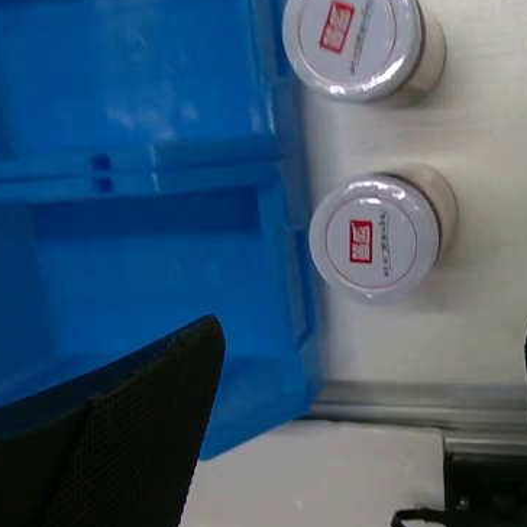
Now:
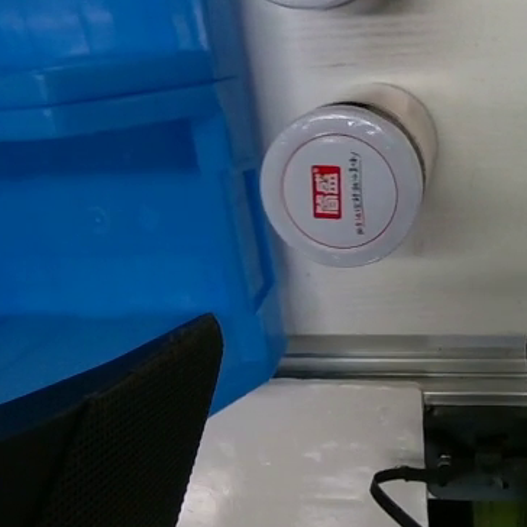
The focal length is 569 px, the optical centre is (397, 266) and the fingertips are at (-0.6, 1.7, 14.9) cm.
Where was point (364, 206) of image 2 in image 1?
[390, 254]
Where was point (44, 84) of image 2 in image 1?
[154, 154]
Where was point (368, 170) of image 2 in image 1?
[394, 224]
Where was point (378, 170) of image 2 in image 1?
[402, 224]
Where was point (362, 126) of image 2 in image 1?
[391, 190]
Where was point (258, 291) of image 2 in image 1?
[301, 334]
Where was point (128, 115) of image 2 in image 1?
[211, 178]
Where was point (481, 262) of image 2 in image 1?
[495, 317]
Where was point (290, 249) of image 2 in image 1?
[330, 299]
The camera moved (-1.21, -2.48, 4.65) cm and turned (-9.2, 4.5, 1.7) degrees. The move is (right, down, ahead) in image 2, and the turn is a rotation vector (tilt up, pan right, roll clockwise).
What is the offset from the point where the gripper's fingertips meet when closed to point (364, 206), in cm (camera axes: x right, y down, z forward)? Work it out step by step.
Same point in image 1: (390, 254)
Lens distortion: small
Without the rotation = (390, 254) rotated by (9.2, -4.5, -1.7) degrees = (343, 162)
Shift in y = 162 − 206 = -44 px
Pixels from centre = 162 − 266 = -104 px
Depth = (focal length × move down − pixels from centre × move ahead) ÷ shift = (569 × (-2.48) − (-104) × 4.65) ÷ (-44) = (-1411.12 − (-483.6)) ÷ (-44) = -927.52 ÷ (-44) = 21.1 cm
Right of the camera = (x − centre x) × depth ÷ focal length = (364 − 397) × 21.1 ÷ 569 = -1.2 cm
Down from the camera = (y − centre y) × depth ÷ focal length = (206 − 266) × 21.1 ÷ 569 = -2.2 cm
Offset = (right, down, depth) − fingertips = (-1.2, -2.2, 21.1) − (-0.6, 1.7, 14.9) = (-0.6, -3.9, 6.2) cm
Between the fingers? no
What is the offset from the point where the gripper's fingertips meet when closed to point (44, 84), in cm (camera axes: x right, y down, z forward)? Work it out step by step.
Same point in image 1: (154, 154)
Lens distortion: small, but the shift is too small to rely on once the turn is undone
Depth by eye ≈ 19.1 cm
Right of the camera ≈ -12.0 cm
Down from the camera ≈ -6.2 cm
Offset = (right, down, depth) − fingertips = (-12.0, -6.2, 19.1) − (-0.6, 1.7, 14.9) = (-11.4, -7.9, 4.2) cm
Between the fingers? no
